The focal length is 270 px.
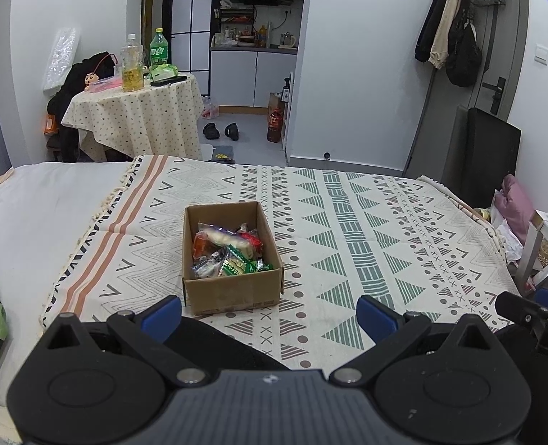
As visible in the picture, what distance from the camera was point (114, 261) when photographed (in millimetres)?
522

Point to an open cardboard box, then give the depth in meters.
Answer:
(234, 297), 0.419 meters

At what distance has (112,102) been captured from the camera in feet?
2.552

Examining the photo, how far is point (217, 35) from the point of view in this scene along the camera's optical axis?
2478 millimetres

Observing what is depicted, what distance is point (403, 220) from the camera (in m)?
0.732

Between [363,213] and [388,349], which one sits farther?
[363,213]

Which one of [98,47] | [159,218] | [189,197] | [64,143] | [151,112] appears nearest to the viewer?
[159,218]

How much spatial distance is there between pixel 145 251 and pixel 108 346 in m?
0.540

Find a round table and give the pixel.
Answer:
[136, 108]

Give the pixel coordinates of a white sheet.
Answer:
(39, 209)

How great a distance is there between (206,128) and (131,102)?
1.477 m

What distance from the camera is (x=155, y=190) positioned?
2.495 ft

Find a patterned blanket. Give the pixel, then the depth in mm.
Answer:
(363, 245), 630 mm

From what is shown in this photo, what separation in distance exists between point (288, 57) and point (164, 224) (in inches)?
101.62

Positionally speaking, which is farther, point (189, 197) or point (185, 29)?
point (185, 29)

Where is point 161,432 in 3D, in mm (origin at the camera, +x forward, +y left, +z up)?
(37, 22, -41)

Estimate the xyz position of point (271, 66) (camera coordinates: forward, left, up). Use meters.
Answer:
(2.533, 0.025, 1.677)

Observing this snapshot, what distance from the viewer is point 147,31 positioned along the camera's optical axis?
2.444 metres

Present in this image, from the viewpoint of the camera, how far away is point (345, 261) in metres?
0.582

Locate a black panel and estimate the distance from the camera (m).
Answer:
[489, 155], 0.796 m

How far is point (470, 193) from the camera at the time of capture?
2.835 ft

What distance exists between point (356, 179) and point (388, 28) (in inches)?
50.19
